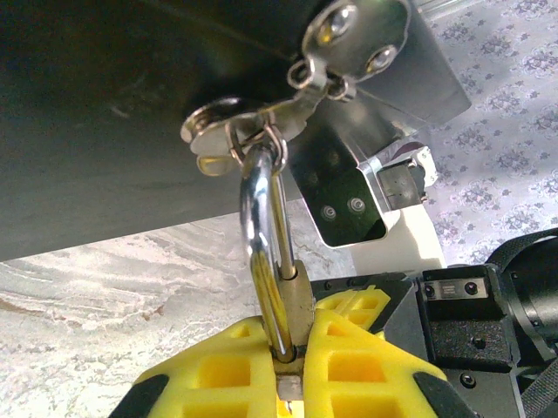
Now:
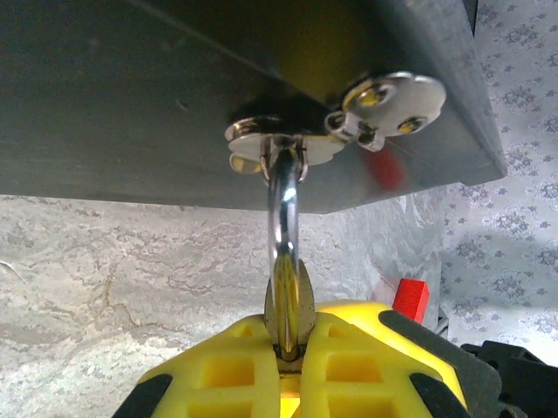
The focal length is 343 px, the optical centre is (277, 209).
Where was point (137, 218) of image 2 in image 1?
[95, 339]
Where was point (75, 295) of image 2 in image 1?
out of view
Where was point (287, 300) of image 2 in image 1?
moved
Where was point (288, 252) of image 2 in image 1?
moved
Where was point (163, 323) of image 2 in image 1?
out of view
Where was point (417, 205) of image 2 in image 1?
hidden
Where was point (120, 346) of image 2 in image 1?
out of view
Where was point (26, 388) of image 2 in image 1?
out of view
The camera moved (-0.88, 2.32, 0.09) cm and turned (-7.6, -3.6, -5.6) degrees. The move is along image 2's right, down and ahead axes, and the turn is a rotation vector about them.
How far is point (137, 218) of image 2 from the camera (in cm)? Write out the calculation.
Same point in image 1: (95, 339)
Lens distortion: small
With the camera's turn undone = (95, 339) rotated by (7.6, 3.6, 5.6) degrees = (119, 270)
Shift in y = 270 − 218 = 52 px
Pixels from centre = 270 − 209 = 61 px
Depth = (focal length × move down − pixels from centre × move ahead) / shift = (343 × 2.32 − 61 × 0.09) / 52 = (795.76 − 5.49) / 52 = 790.27 / 52 = 15.2 cm
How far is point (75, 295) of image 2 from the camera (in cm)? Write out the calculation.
Same point in image 1: out of view, so can't triangulate
Depth by eye ≈ 12.9 cm
